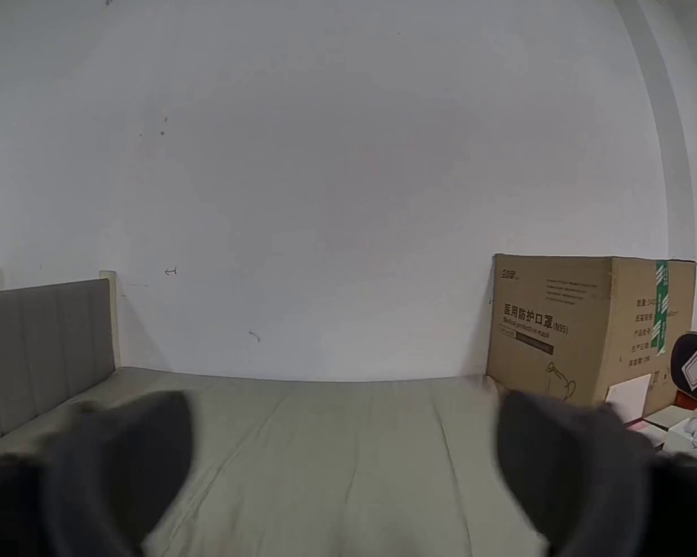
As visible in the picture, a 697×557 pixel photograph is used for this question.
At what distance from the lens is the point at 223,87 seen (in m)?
1.054

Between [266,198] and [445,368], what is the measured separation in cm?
95.0

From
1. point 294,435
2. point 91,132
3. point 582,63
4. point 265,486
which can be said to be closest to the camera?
point 265,486

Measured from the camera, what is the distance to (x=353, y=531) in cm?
44.3

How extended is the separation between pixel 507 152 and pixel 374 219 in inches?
26.10

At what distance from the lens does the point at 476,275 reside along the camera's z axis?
1210mm

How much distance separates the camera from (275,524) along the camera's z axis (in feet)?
1.464

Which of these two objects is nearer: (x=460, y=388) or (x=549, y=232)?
(x=460, y=388)

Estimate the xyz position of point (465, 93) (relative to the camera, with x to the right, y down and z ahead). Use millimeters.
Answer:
(501, -774, 1144)

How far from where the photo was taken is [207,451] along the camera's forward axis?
64.2 cm

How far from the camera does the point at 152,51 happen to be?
0.999 m

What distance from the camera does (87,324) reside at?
2.828 ft

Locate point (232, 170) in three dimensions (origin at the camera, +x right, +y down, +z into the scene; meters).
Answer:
(-0.430, -0.395, 1.086)

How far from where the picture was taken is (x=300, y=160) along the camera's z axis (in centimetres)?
110.7

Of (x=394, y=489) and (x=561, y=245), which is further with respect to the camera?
(x=561, y=245)

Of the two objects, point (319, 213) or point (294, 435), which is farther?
point (319, 213)

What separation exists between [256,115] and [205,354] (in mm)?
934

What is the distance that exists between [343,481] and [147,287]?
983mm

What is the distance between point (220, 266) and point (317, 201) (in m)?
0.425

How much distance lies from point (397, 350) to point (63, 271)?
4.760 feet

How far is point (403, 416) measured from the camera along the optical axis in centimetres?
89.6

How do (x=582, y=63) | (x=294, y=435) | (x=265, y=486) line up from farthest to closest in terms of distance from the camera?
1. (x=582, y=63)
2. (x=294, y=435)
3. (x=265, y=486)

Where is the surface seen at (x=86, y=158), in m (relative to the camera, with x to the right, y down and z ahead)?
(-1.130, -0.491, 1.006)
